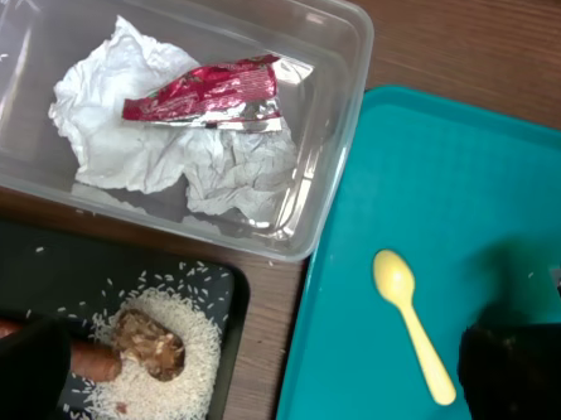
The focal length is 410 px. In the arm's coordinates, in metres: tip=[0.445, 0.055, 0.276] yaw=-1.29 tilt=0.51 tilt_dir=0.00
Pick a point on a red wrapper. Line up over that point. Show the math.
Red wrapper: pixel (221, 97)
Going straight down, the gripper lands at: (221, 248)
Gap right in the picture ≈ -0.001 m
Gap up in the picture ≈ 0.117 m
Picture right, in the arm's axes = (cos(yaw), sin(yaw)) = (cos(-1.29), sin(-1.29)) = (0.277, -0.961)
Picture up, in the arm's axes = (-sin(yaw), cos(yaw)) = (0.961, 0.277)
Move = gap right × picture right + gap up × picture up = -0.001 × (0.277, -0.961) + 0.117 × (0.961, 0.277) = (0.112, 0.033) m
Goal = tip + move = (0.445, 0.055) + (0.112, 0.033) = (0.557, 0.088) m
Distance to move = √(0.112² + 0.033²) = 0.117 m
Lined up to begin with (within 0.02 m)? 0.117 ≥ 0.02, so no
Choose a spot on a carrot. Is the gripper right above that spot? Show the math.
Carrot: pixel (95, 358)
Going straight down, the gripper lands at: (221, 248)
Gap right in the picture ≈ -0.102 m
Gap up in the picture ≈ -0.097 m
Picture right, in the arm's axes = (cos(yaw), sin(yaw)) = (cos(-1.29), sin(-1.29)) = (0.277, -0.961)
Picture up, in the arm's axes = (-sin(yaw), cos(yaw)) = (0.961, 0.277)
Move = gap right × picture right + gap up × picture up = -0.102 × (0.277, -0.961) + (-0.097) × (0.961, 0.277) = (-0.121, 0.071) m
Goal = tip + move = (0.445, 0.055) + (-0.121, 0.071) = (0.324, 0.126) m
Distance to move = √((-0.121)² + 0.071²) = 0.140 m
Lined up (within 0.02 m)? 0.140 ≥ 0.02, so no
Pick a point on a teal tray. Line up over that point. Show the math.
Teal tray: pixel (479, 192)
Going straight down, the gripper lands at: (221, 248)
Gap right in the picture ≈ 0.258 m
Gap up in the picture ≈ 0.048 m
Picture right, in the arm's axes = (cos(yaw), sin(yaw)) = (cos(-1.29), sin(-1.29)) = (0.277, -0.961)
Picture up, in the arm's axes = (-sin(yaw), cos(yaw)) = (0.961, 0.277)
Move = gap right × picture right + gap up × picture up = 0.258 × (0.277, -0.961) + 0.048 × (0.961, 0.277) = (0.118, -0.235) m
Goal = tip + move = (0.445, 0.055) + (0.118, -0.235) = (0.563, -0.180) m
Distance to move = √(0.118² + (-0.235)²) = 0.263 m
Lined up to begin with (within 0.02 m)? 0.263 ≥ 0.02, so no
